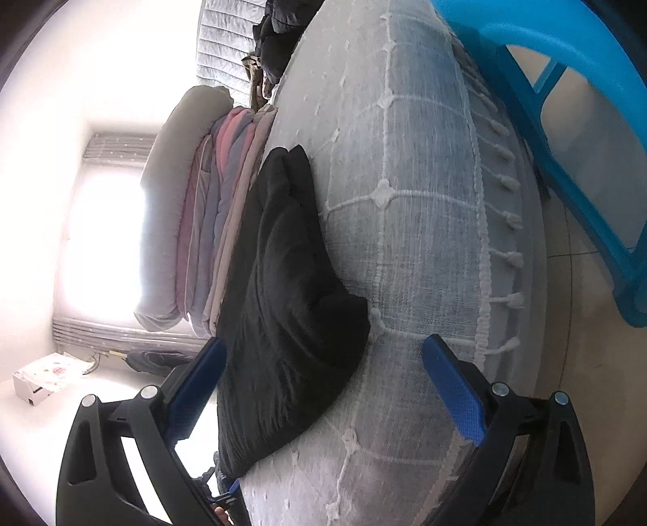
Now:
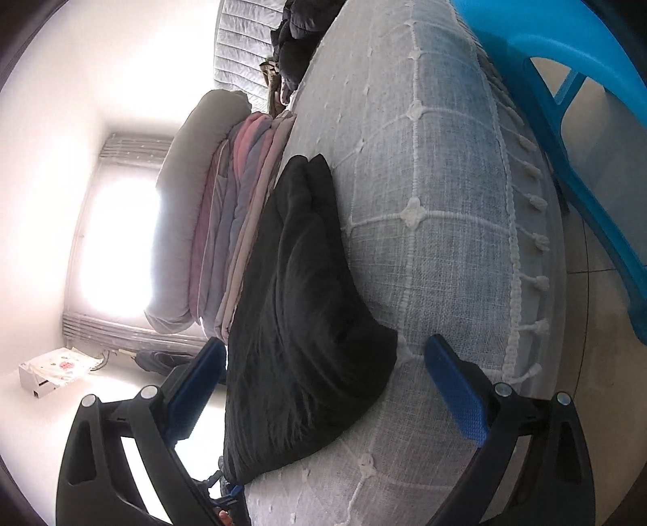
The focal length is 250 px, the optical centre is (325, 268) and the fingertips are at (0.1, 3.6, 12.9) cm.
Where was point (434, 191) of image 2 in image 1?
[402, 172]
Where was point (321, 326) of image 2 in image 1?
[296, 295]
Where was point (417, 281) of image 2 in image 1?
[388, 256]
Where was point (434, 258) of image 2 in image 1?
[402, 234]
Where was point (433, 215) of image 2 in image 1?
[401, 194]
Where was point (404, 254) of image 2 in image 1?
[376, 232]
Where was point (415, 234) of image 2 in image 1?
[385, 212]
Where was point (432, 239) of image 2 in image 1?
[401, 216]
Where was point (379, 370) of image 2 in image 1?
[353, 339]
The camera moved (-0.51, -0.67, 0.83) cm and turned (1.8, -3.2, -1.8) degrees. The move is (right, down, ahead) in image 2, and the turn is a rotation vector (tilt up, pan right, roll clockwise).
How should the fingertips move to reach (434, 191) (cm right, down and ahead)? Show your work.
Same point in image 1: (402, 172)
Lens distortion: too large to triangulate
Depth by eye ≈ 11.6 cm
Right of the camera ≈ 5.7 cm
Down from the camera ≈ -4.0 cm
From the fingertips = (right, down, depth) − fingertips = (5.7, -4.0, 11.6) − (0.1, 3.6, 12.9) = (5.6, -7.6, -1.3) cm
Would the fingertips close on that exact spot? no
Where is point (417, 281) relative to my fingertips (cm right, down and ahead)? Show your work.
Same point in image 1: (388, 256)
Lens distortion: too large to triangulate
Depth by eye ≈ 12.0 cm
Right of the camera ≈ 4.7 cm
Down from the camera ≈ 0.6 cm
From the fingertips = (right, down, depth) − fingertips = (4.7, 0.6, 12.0) − (0.1, 3.6, 12.9) = (4.6, -3.0, -0.9) cm
Would the fingertips close on that exact spot? no
